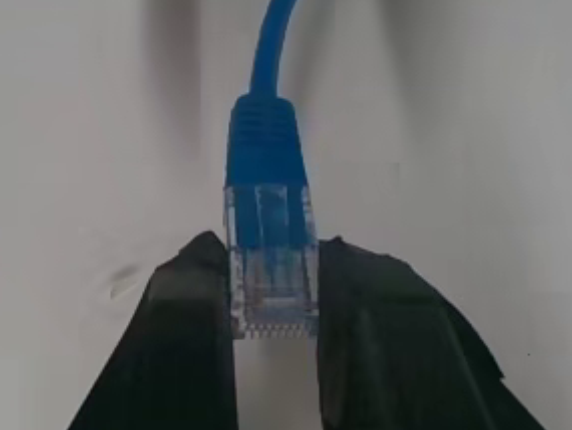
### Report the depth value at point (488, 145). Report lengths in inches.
6 inches

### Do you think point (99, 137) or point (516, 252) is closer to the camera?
Point (516, 252)

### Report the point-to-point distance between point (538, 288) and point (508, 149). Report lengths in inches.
1 inch

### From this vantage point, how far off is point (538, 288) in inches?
5 inches

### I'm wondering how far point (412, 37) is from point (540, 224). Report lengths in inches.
2 inches

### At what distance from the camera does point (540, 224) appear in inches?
5 inches

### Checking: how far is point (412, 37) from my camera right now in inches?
6 inches

